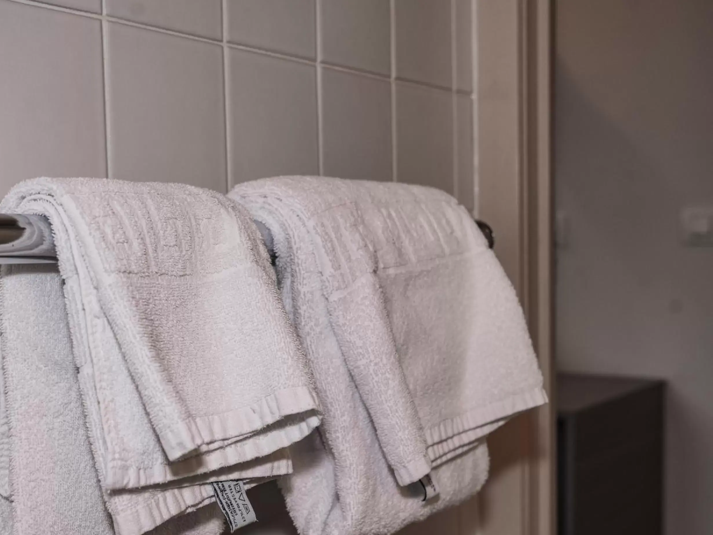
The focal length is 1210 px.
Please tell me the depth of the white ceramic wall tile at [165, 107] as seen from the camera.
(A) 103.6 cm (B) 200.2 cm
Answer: (A) 103.6 cm
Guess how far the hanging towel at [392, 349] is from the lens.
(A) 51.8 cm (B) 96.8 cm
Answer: (B) 96.8 cm
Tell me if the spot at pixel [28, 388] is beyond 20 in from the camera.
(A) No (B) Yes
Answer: (B) Yes
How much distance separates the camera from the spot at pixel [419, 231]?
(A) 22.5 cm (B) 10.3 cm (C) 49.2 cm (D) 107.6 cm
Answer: (D) 107.6 cm
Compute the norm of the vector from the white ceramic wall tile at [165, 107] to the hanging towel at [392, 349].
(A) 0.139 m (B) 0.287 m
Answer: (B) 0.287 m
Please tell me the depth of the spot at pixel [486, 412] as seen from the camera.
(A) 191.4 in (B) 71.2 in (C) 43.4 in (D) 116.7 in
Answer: (C) 43.4 in
